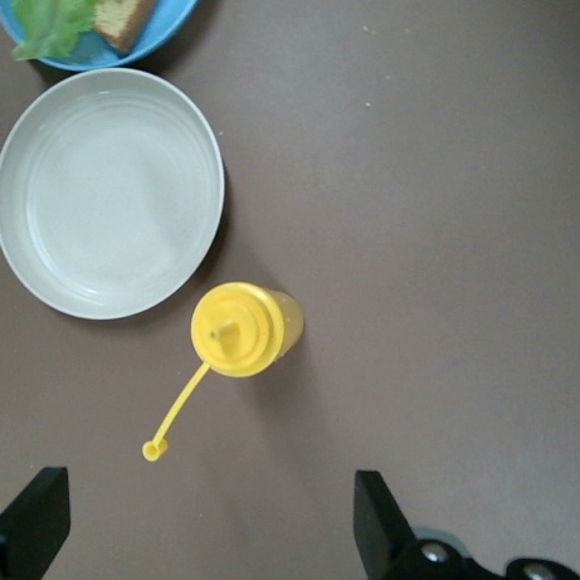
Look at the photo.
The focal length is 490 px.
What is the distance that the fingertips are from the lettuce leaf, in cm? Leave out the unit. 39.9
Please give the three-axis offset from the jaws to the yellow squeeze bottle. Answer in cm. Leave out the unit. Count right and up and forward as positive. [1.1, 4.3, 6.8]
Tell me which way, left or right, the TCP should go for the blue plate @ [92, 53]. left
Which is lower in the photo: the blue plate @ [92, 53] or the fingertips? the fingertips
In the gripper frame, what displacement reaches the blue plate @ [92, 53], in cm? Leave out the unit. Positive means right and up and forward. [-11.7, 23.9, 27.0]
